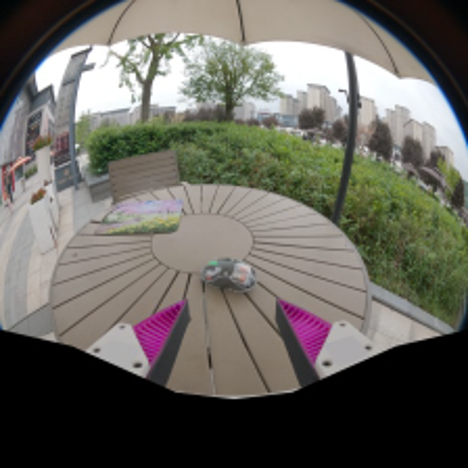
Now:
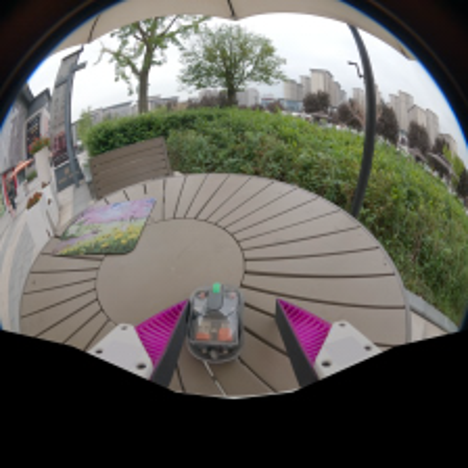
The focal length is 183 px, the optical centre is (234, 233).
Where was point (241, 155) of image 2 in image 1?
[237, 170]
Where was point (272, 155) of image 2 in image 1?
[266, 171]
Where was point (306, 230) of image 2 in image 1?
[291, 223]
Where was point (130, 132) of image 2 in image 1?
[133, 141]
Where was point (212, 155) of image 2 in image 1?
[210, 169]
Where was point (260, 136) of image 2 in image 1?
[255, 153]
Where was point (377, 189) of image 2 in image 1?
[360, 202]
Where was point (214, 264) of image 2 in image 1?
[235, 238]
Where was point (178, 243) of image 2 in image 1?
[209, 227]
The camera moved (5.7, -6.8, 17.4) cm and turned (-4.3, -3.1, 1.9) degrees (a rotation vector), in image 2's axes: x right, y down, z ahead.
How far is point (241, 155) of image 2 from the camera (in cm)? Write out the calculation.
Match in image 1: (237, 170)
Lens distortion: too large to triangulate
Depth ≈ 210.0 cm
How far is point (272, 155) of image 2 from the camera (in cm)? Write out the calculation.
Match in image 1: (266, 171)
Lens distortion: too large to triangulate
Depth ≈ 179.9 cm
